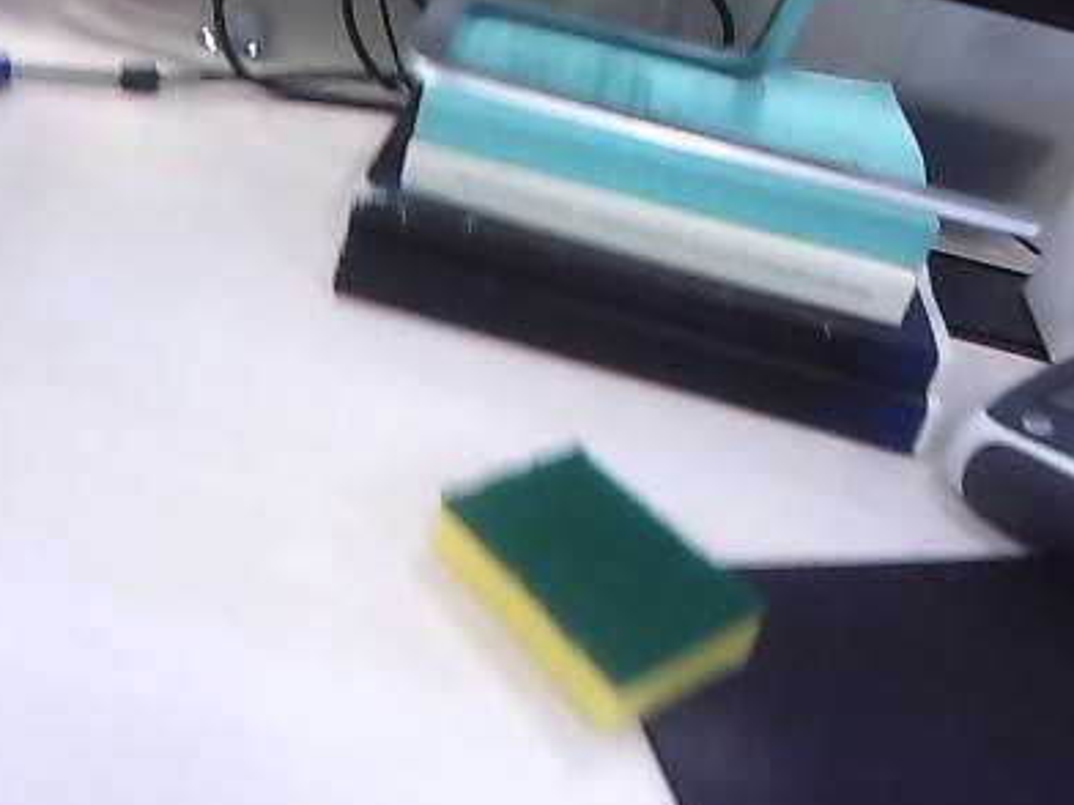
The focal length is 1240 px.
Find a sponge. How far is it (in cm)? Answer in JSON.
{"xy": [623, 611], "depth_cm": 42.0}
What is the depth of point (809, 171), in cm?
59.0
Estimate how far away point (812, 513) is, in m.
0.54
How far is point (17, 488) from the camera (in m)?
0.45
